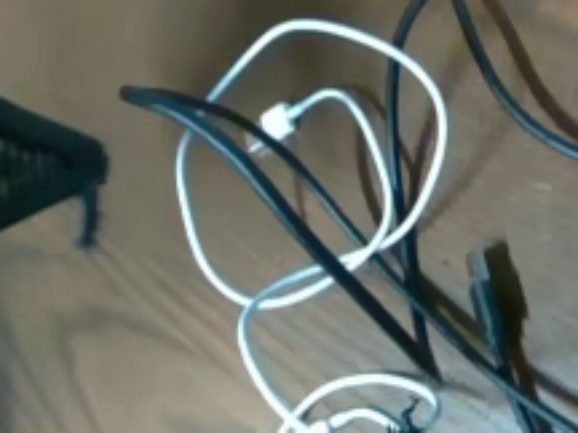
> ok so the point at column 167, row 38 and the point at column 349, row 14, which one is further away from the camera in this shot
That would be the point at column 167, row 38.
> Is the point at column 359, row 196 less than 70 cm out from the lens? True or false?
true
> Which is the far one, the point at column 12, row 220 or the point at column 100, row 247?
I think the point at column 100, row 247.
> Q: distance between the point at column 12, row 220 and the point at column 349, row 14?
Roughly 17.3 cm in a straight line.
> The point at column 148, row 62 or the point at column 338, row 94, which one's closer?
The point at column 338, row 94 is in front.
